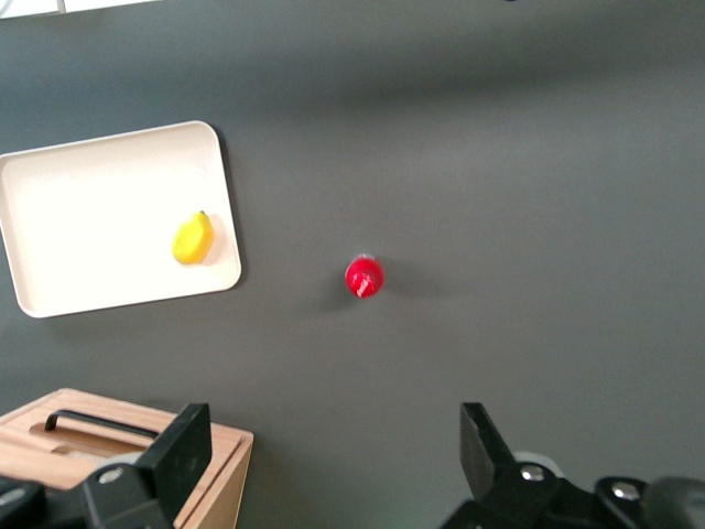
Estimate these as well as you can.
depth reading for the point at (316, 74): 0.66 m
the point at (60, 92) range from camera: 0.67 m
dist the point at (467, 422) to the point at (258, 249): 0.59 m
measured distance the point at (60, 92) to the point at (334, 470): 0.76 m
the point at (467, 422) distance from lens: 0.13 m
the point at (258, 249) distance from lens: 0.68 m
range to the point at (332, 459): 0.71 m
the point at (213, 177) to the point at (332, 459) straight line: 0.50 m
